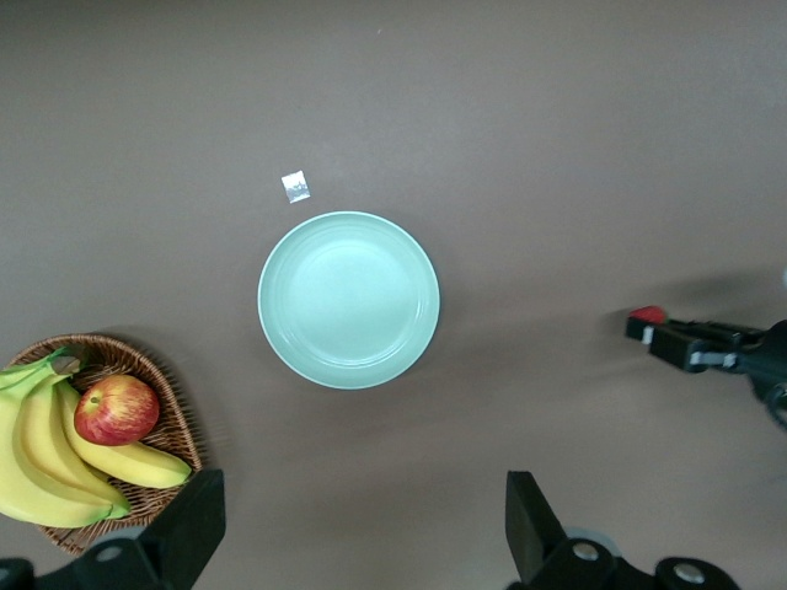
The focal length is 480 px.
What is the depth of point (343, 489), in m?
0.58
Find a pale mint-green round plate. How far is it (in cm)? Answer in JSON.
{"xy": [348, 298], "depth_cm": 54.3}
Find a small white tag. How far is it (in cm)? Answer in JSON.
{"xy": [296, 187], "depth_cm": 52.5}
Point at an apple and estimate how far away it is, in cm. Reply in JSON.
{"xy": [116, 412], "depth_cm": 48.3}
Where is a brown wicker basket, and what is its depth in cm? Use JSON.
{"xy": [113, 357], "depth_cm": 52.3}
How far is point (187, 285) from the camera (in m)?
0.54
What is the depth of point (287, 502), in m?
0.58
